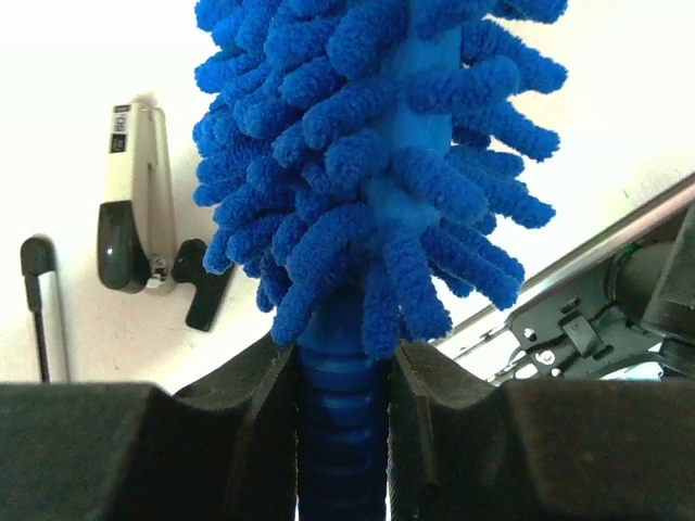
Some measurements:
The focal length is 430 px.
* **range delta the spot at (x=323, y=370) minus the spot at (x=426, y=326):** 21 mm
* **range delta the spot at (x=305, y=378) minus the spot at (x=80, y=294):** -262 mm
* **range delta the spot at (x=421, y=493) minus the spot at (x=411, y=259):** -21 mm
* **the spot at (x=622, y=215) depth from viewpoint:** 309 mm
